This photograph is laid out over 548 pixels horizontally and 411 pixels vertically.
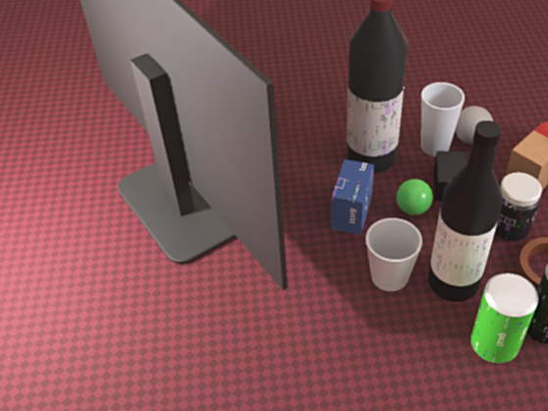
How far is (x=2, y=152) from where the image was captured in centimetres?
126.2

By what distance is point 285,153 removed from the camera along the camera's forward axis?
1.223 metres

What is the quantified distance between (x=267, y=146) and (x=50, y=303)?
1.542ft

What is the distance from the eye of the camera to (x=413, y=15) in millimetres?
1494

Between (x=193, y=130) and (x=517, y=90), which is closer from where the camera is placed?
(x=193, y=130)

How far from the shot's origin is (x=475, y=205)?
851 millimetres

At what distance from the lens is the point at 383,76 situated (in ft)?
3.375

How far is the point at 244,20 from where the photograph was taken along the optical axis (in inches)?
59.39

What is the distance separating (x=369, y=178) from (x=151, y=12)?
15.94 inches

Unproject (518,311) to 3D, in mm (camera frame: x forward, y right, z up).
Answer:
(837, 301, -130)

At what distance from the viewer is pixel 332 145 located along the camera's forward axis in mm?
1232

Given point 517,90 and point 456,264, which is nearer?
point 456,264

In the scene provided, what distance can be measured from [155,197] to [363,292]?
37.9 centimetres

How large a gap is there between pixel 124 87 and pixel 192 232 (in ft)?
0.882

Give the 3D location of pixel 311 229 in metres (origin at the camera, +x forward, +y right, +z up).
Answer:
(1.103, 0.059, -0.038)

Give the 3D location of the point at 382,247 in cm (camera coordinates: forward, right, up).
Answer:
(102.5, 16.0, -6.2)

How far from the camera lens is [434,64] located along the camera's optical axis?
1374mm

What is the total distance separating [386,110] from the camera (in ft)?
3.542

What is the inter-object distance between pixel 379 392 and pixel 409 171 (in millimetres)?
417

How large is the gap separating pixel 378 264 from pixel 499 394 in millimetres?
234
